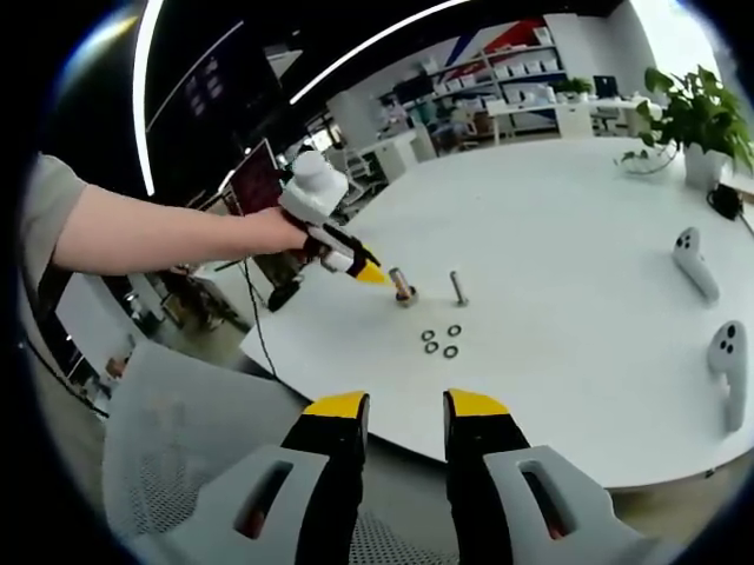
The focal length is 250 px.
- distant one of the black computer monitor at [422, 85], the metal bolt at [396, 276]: The black computer monitor.
